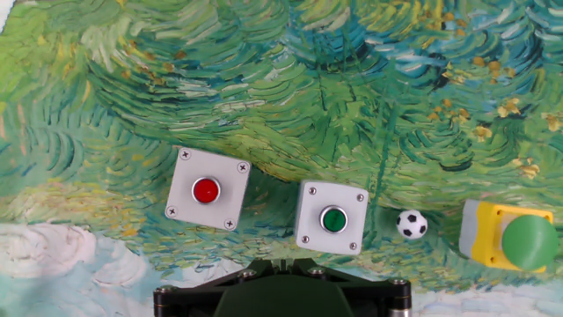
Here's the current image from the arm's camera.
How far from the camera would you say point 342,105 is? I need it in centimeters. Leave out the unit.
49.3

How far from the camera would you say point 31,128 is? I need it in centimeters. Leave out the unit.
47.6

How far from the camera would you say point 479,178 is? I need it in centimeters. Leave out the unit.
50.3

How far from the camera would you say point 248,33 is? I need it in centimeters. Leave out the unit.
48.6

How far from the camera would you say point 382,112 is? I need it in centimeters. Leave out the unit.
49.5

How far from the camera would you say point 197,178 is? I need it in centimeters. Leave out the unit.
40.6

